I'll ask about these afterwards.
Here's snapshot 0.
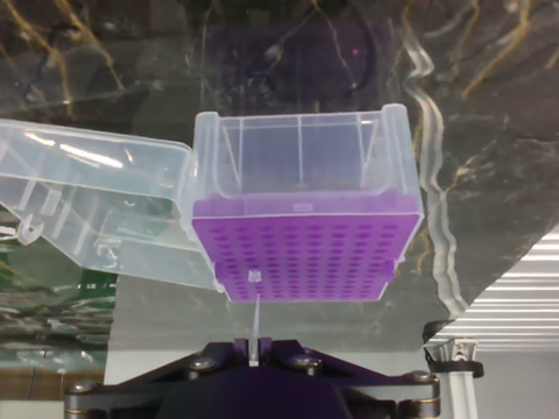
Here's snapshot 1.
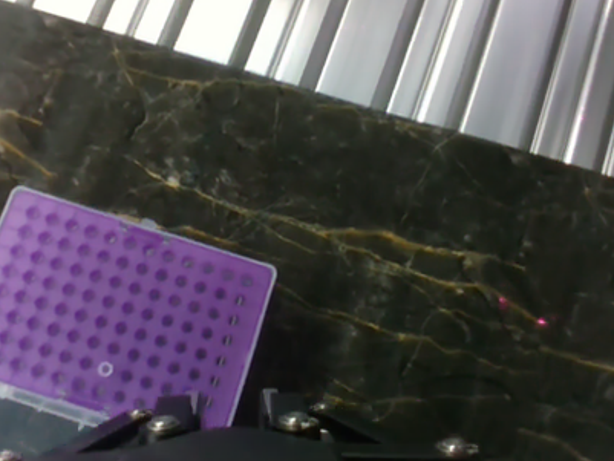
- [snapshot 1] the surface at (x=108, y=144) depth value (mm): 351
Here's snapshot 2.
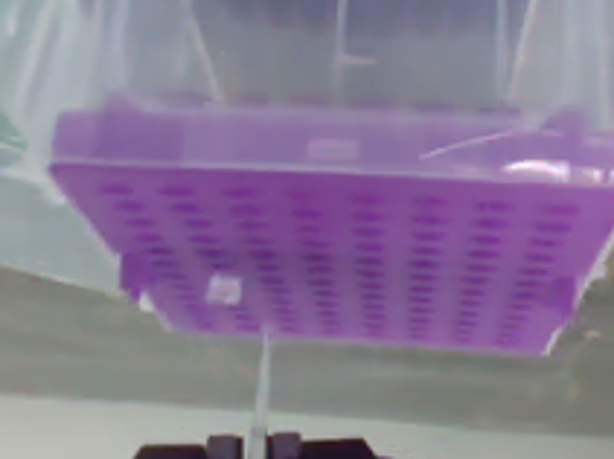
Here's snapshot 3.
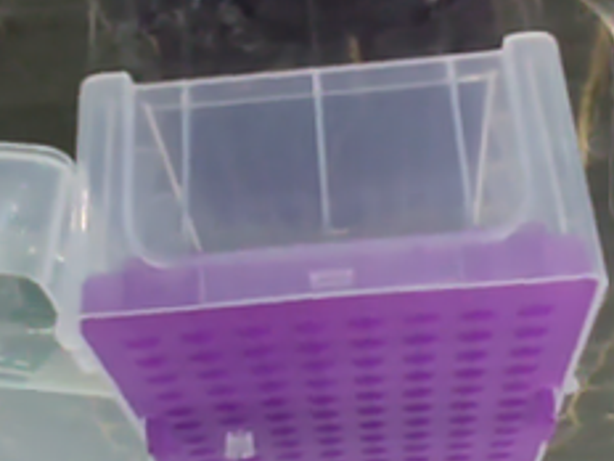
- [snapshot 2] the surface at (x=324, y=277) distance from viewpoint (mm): 232
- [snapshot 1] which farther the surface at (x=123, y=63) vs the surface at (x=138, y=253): surface at (x=123, y=63)
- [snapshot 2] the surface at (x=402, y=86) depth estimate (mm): 180
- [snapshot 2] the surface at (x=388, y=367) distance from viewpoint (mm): 590
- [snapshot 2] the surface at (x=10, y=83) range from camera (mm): 181
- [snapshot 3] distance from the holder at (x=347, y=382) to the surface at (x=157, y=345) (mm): 39
